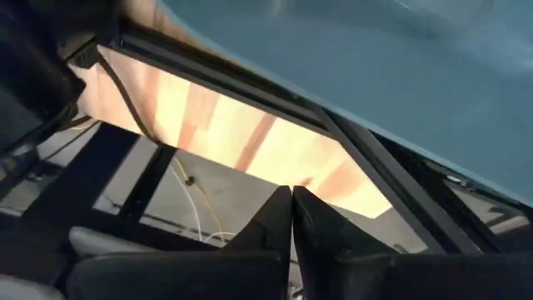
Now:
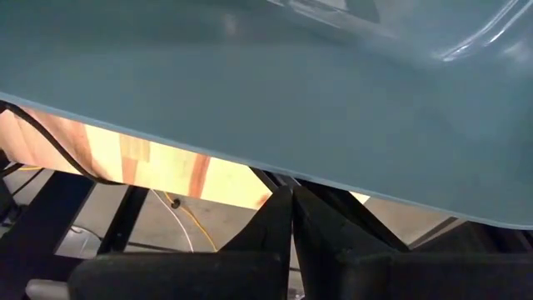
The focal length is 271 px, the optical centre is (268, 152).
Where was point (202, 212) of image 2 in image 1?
[214, 192]
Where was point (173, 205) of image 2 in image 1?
[188, 182]
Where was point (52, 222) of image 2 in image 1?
[92, 179]
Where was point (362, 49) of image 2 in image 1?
[452, 41]
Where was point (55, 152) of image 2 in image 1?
[122, 109]
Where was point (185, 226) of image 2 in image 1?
[195, 204]
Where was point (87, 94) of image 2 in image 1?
[251, 43]
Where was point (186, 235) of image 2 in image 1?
[195, 213]
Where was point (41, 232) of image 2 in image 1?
[82, 186]
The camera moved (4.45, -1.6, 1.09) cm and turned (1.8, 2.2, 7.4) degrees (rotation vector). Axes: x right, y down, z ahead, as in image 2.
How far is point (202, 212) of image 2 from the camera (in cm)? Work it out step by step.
In image 1: (214, 192)
Lens distortion: small
Without the rotation = (214, 192) rotated by (-1.8, -2.2, -7.4) degrees = (209, 208)
Shift in x = 209 − 202 = 7 px, too small to triangulate
Depth by eye ≈ 181.6 cm
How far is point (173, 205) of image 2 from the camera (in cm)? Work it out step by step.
In image 1: (188, 182)
Lens distortion: small
Without the rotation = (188, 182) rotated by (-1.8, -2.2, -7.4) degrees = (181, 202)
Shift in x = 181 − 173 = 8 px, too small to triangulate
Depth by eye ≈ 175.3 cm
